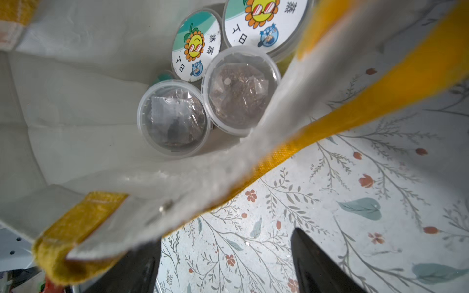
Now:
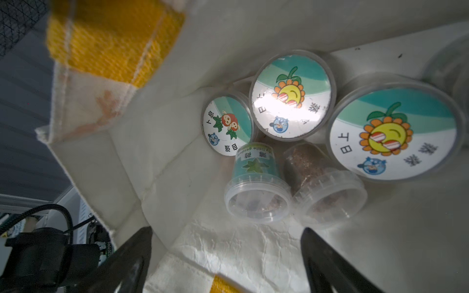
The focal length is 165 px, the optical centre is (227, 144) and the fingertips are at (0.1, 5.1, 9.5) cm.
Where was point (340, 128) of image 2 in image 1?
[230, 25]
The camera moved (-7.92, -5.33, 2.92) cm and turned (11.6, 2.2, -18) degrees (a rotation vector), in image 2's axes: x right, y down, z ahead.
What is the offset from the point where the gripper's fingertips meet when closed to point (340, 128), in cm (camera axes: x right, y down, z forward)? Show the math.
In image 1: (230, 25)
Lens distortion: small
With the camera's turn undone = (230, 25) rotated by (-11.6, -2.2, 18) degrees = (251, 75)
Shift in x = 251 - 340 = -89 px
Pixels from centre = 251 - 227 = 24 px
Depth = (focal length × move right - pixels from centre × move ahead) / shift = (165 × (-7.92) - 24 × 2.92) / (-89) = (-1306.8 - 70.08) / (-89) = -1376.88 / (-89) = 15.5 cm
Right of the camera = (x - centre x) × depth / focal length = (340 - 227) × 15.5 / 165 = 10.6 cm
Down from the camera = (y - centre y) × depth / focal length = (128 - 144) × 15.5 / 165 = -1.5 cm
From the fingertips = (right, down, depth) - fingertips = (10.6, -1.5, 15.5) - (0.1, 5.1, 9.5) = (10.5, -6.6, 6.0) cm
Between the fingers? no
